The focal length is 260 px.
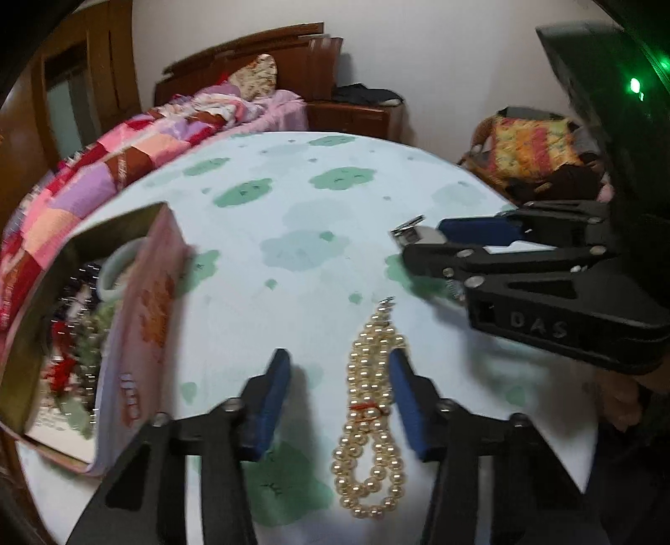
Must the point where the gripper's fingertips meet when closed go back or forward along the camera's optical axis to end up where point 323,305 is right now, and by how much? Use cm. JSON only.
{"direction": "forward", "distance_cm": 2.5}

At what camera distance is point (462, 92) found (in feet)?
3.866

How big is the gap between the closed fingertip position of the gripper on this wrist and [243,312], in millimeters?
65

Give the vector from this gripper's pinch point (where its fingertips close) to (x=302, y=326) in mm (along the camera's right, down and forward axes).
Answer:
(-20, -13, 16)

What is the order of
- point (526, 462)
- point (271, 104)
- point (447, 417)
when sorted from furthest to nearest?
1. point (271, 104)
2. point (447, 417)
3. point (526, 462)

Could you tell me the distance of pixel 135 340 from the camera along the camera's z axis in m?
0.101

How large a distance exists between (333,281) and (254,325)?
58mm

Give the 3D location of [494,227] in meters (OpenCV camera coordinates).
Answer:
(0.096, -0.038, 0.133)

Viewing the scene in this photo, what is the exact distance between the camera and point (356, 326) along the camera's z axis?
0.146m

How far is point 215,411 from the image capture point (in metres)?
0.072

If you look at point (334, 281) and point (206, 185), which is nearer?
point (334, 281)

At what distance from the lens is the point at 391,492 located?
8.4 centimetres

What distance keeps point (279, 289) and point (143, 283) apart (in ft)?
0.291

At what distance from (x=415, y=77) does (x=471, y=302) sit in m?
1.865

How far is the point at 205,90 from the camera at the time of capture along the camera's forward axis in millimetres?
1106

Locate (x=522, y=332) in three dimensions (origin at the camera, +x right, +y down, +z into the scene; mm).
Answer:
(58, 14, 65)

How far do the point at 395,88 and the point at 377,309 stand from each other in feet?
6.035

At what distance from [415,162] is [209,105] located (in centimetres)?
134.1

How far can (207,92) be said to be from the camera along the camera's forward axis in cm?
108.0

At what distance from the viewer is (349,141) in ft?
1.074

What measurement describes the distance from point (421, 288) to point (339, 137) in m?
0.288

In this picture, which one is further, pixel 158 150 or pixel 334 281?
pixel 158 150

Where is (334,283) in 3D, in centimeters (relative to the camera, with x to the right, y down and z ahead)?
(-0.2, -0.4, 16.7)

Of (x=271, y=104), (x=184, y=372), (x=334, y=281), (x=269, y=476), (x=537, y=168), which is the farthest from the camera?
(x=271, y=104)

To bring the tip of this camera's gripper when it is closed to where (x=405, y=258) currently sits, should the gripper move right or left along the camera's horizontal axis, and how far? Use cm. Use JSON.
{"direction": "right", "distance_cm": 3.9}

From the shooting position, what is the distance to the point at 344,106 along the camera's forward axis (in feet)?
4.050

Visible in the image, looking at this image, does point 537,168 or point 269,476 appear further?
point 537,168
